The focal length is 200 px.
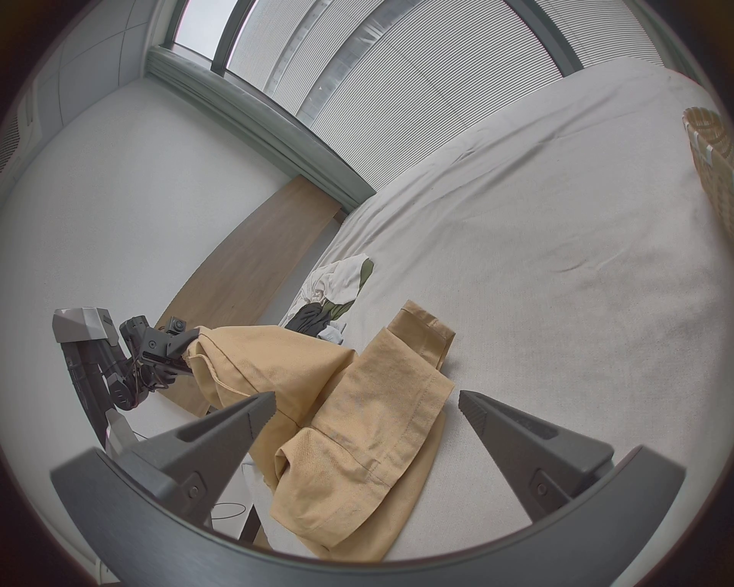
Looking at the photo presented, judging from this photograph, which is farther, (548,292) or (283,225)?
(283,225)

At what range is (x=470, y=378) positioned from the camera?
16.4 centimetres

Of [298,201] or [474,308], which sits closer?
[474,308]

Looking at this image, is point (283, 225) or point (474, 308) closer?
point (474, 308)

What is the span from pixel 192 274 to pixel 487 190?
1.140m

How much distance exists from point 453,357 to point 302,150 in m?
1.394

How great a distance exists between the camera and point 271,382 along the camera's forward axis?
0.178 m

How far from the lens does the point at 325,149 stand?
1075mm

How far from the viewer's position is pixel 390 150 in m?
1.039

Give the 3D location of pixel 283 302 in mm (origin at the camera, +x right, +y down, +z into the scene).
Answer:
(-441, 40, 1014)

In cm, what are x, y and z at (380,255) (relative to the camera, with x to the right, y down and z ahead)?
(3.8, -9.8, 49.5)

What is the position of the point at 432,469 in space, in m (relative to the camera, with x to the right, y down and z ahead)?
(0.058, 0.152, 0.132)

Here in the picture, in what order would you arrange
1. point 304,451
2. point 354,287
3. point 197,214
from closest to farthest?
1. point 304,451
2. point 354,287
3. point 197,214

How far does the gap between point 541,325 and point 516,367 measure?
4.4cm

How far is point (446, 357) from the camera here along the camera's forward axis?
19.8 cm

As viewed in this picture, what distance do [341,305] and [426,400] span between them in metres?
0.363

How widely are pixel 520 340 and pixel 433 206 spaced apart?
37.5cm

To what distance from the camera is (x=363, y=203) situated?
4.147 ft

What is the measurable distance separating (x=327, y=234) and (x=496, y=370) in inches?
52.74

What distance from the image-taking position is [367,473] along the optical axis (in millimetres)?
129

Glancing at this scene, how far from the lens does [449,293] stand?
24.9 centimetres

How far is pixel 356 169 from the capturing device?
4.000 ft

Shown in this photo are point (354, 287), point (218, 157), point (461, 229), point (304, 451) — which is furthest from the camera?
point (218, 157)
